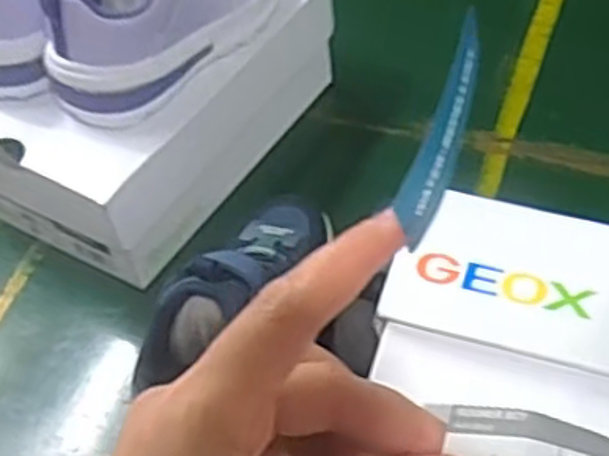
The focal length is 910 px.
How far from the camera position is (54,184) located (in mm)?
625

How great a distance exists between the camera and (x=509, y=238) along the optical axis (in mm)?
294

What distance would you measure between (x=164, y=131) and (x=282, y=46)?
12.2cm

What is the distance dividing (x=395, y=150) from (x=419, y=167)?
0.49 meters

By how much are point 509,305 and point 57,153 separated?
411 mm

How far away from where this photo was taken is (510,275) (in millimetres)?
288

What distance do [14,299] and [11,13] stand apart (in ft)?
0.65

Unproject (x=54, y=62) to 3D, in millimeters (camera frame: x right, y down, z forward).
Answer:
(-154, -102, 612)

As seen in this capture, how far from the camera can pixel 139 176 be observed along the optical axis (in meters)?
0.62

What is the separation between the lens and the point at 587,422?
27.0 cm

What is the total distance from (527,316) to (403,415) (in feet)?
0.18

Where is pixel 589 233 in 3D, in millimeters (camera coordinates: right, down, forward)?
(94, 2, 289)

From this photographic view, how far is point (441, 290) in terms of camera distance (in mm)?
292

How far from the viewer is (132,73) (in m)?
0.62

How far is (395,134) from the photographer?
0.74 metres

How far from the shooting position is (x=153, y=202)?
2.102ft

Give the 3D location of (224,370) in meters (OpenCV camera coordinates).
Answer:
(-0.020, 0.037, 0.238)

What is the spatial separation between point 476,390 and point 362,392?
43 millimetres
